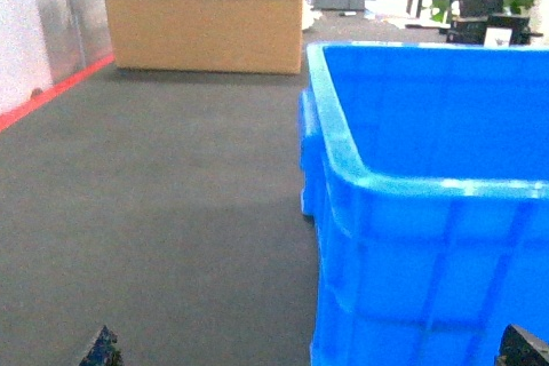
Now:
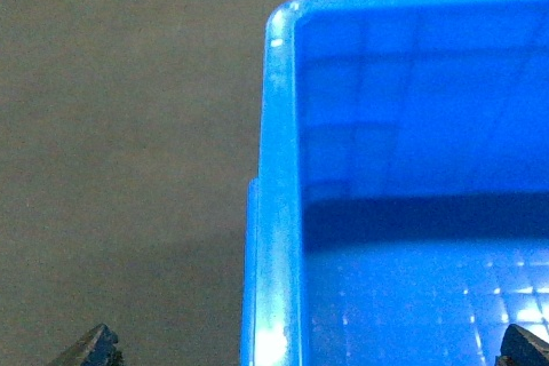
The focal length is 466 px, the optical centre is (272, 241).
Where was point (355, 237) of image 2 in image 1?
hidden
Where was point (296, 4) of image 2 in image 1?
[321, 43]
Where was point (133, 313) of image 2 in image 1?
[195, 234]
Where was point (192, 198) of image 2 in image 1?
[236, 189]
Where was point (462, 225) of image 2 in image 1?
hidden
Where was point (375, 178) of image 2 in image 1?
hidden
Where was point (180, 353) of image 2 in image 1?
[230, 251]
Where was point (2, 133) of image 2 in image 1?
[94, 156]
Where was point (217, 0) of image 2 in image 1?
[249, 110]
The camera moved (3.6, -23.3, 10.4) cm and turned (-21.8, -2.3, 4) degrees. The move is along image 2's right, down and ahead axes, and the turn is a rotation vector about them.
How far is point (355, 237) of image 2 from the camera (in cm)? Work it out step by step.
In image 1: hidden, so can't triangulate
Depth by eye ~ 35.4 cm
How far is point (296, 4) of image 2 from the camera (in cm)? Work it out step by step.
In image 1: (321, 43)
Lens distortion: small
With the camera's turn undone = (321, 43) rotated by (21.8, 2.3, -4) degrees = (332, -229)
Shift in y = -229 - 4 = -233 px
Pixels from centre = -229 - 241 = -470 px
Depth = (focal length * move down - pixels from centre * move ahead) / shift = (466 * (-23.3) - (-470) * 10.4) / (-233) = (-10857.8 - (-4888)) / (-233) = -5969.8 / (-233) = 25.6 cm
